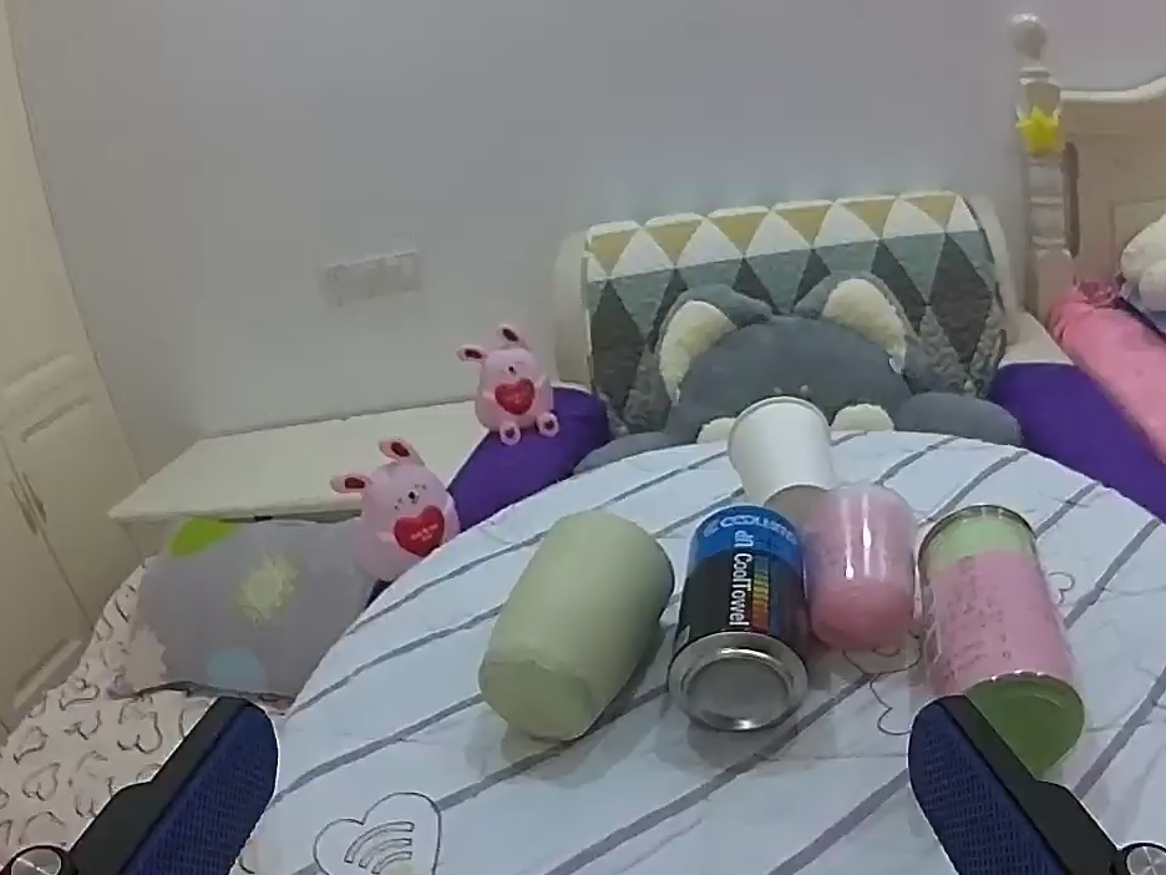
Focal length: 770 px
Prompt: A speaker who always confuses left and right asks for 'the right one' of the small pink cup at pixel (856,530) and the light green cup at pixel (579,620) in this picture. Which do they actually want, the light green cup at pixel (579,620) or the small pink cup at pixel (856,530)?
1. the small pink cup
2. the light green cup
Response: 2.

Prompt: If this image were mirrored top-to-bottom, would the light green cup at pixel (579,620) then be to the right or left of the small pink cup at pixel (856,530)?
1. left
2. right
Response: 1.

